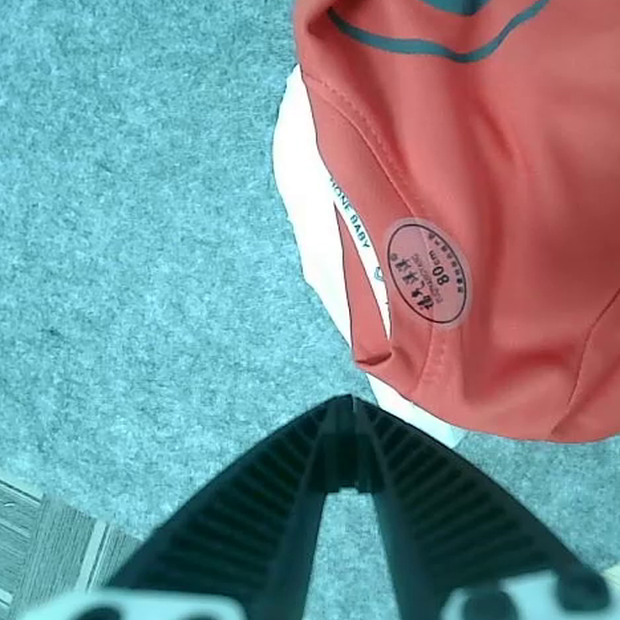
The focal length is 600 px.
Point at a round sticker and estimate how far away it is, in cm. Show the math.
Location: (428, 272)
Endpoints: (390, 235), (464, 310)
Apparent size = √((464 - 390)² + (310 - 235)²) = 105 px
True size ≈ 3.3 cm
Depth = focal length × true size / apparent size = 600 × 3.3 / 105 = 18.9 cm
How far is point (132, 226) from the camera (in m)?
0.267
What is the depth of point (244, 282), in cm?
26.0
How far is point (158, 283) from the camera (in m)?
0.268
